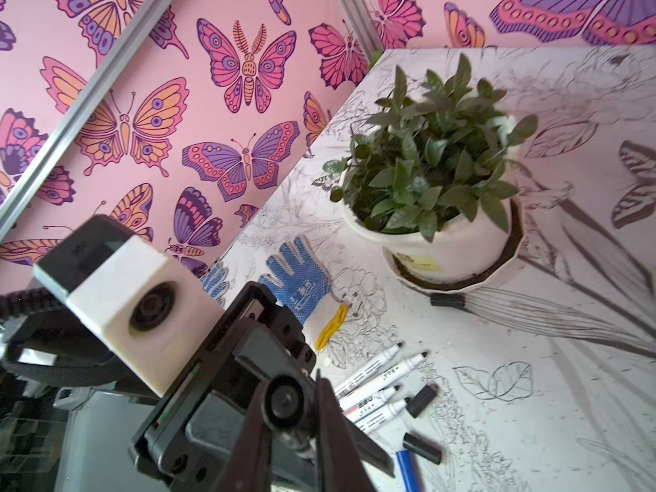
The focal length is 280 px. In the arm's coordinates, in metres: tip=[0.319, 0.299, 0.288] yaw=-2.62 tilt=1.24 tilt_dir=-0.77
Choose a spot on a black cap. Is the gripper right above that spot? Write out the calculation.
Black cap: pixel (419, 402)
Spot straight below the gripper: (470, 446)
Error right in the picture ≈ -0.033 m
Error up in the picture ≈ 0.037 m
Picture right, in the arm's axes = (cos(yaw), sin(yaw)) = (cos(-2.62), sin(-2.62)) = (-0.867, -0.498)
Picture up, in the arm's axes = (-sin(yaw), cos(yaw)) = (0.498, -0.867)
Move = error right × picture right + error up × picture up = -0.033 × (-0.867, -0.498) + 0.037 × (0.498, -0.867) = (0.047, -0.016) m
Goal = tip + move = (0.319, 0.299) + (0.047, -0.016) = (0.366, 0.283) m
Length of the move = √(0.047² + (-0.016)²) = 0.050 m
Lined up (within 0.02 m)? 0.050 ≥ 0.02, so no
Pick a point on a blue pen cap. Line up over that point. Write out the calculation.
Blue pen cap: pixel (402, 456)
Spot straight below the gripper: (470, 446)
Error right in the picture ≈ -0.063 m
Error up in the picture ≈ -0.005 m
Picture right, in the arm's axes = (cos(yaw), sin(yaw)) = (cos(-2.62), sin(-2.62)) = (-0.867, -0.498)
Picture up, in the arm's axes = (-sin(yaw), cos(yaw)) = (0.498, -0.867)
Move = error right × picture right + error up × picture up = -0.063 × (-0.867, -0.498) + (-0.005) × (0.498, -0.867) = (0.052, 0.036) m
Goal = tip + move = (0.319, 0.299) + (0.052, 0.036) = (0.371, 0.335) m
Length of the move = √(0.052² + 0.036²) = 0.063 m
Already lined up (within 0.02 m)? 0.063 ≥ 0.02, so no
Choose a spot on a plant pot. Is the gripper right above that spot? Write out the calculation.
Plant pot: pixel (465, 248)
Spot straight below the gripper: (470, 446)
Error right in the picture ≈ 0.067 m
Error up in the picture ≈ 0.141 m
Picture right, in the arm's axes = (cos(yaw), sin(yaw)) = (cos(-2.62), sin(-2.62)) = (-0.867, -0.498)
Picture up, in the arm's axes = (-sin(yaw), cos(yaw)) = (0.498, -0.867)
Move = error right × picture right + error up × picture up = 0.067 × (-0.867, -0.498) + 0.141 × (0.498, -0.867) = (0.012, -0.156) m
Goal = tip + move = (0.319, 0.299) + (0.012, -0.156) = (0.331, 0.143) m
Length of the move = √(0.012² + (-0.156)²) = 0.156 m
Lined up (within 0.02 m)? 0.156 ≥ 0.02, so no
